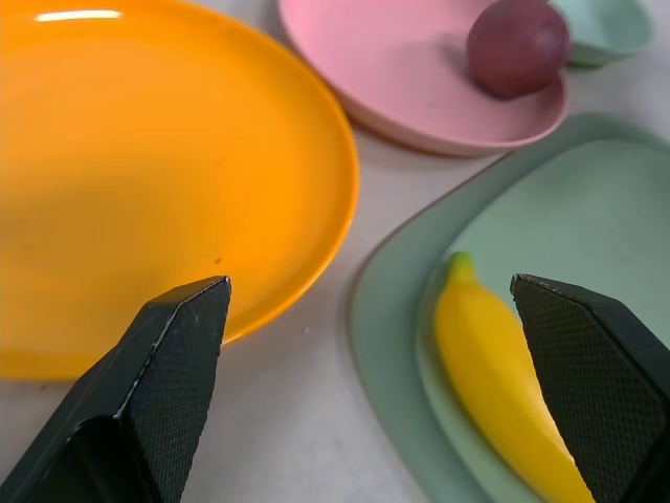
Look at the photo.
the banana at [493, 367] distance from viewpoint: 13.9 centimeters.
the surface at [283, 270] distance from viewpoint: 16.3 centimeters.
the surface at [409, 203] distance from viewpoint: 20.8 centimeters.
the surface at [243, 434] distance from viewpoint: 13.8 centimeters.
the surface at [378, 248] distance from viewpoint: 18.8 centimeters.
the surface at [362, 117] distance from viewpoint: 21.6 centimeters.
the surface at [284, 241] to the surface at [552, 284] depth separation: 8.3 centimeters.
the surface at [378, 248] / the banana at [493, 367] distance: 7.2 centimeters.
